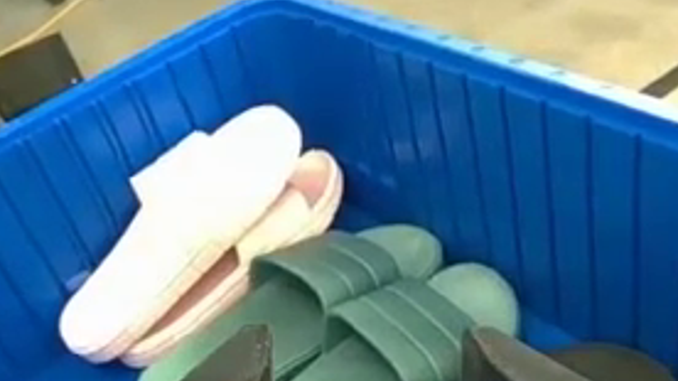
Q1. Need the farther of the spot at pixel (659, 15) and the spot at pixel (60, 276) from the camera.
A1. the spot at pixel (659, 15)

Q2. What's the range from the camera to the spot at pixel (362, 25)? Round it.
A2. 0.6 metres

Q3. Measure the spot at pixel (168, 30) to the spot at pixel (647, 15), straight line. Round it.
A3. 1.9 metres

Q4. what's the real distance the spot at pixel (60, 276) to the spot at pixel (362, 25)
Round it.
A4. 0.3 metres

